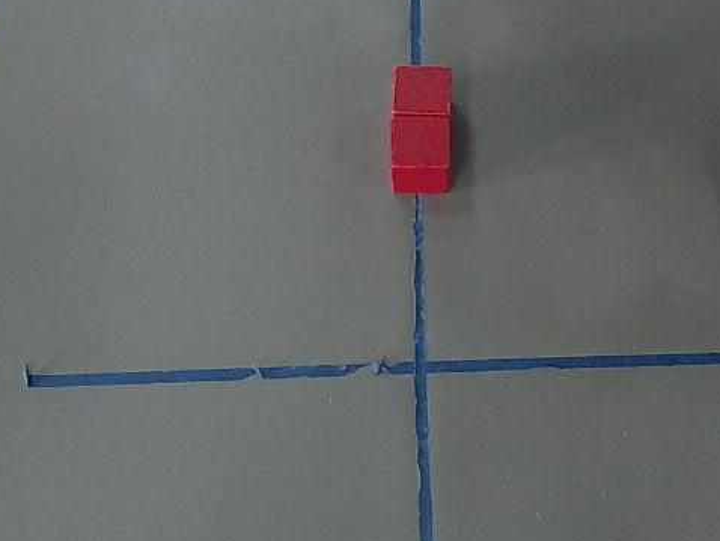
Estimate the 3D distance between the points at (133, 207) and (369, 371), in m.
0.251
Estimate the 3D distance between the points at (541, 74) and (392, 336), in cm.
28.4
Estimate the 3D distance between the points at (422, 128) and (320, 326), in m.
0.183
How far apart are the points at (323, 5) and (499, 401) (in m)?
0.413
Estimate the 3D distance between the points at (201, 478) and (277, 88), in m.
0.350
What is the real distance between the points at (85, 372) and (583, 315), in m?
0.399
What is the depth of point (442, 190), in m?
0.893
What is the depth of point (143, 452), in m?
0.797
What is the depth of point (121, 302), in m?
0.846
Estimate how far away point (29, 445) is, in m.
0.798
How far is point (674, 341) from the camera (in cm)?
85.1
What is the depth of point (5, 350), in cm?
82.4
